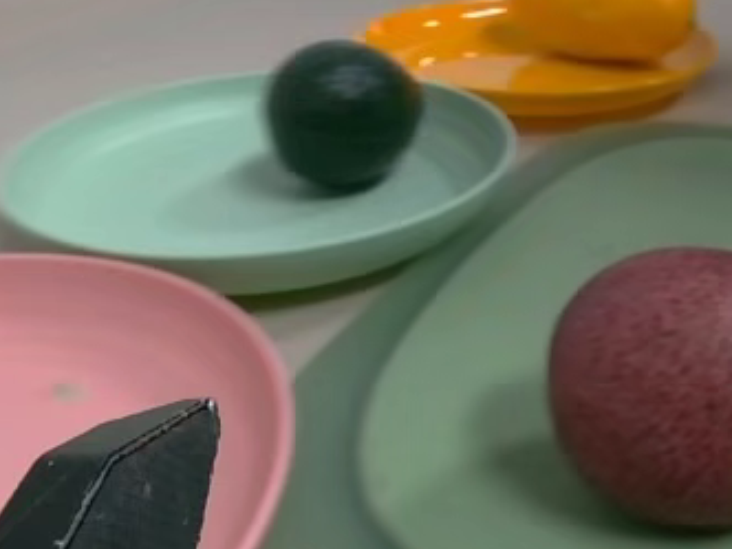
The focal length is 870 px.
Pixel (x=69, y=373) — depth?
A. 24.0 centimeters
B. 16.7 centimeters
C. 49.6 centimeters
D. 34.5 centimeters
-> A
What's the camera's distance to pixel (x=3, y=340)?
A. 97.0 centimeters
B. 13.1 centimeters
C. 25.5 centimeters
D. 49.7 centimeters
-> C
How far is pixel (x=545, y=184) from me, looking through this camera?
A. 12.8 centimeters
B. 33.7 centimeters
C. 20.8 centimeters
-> B
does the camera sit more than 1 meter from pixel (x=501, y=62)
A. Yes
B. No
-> B
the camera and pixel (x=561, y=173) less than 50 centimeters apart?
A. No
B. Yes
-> B
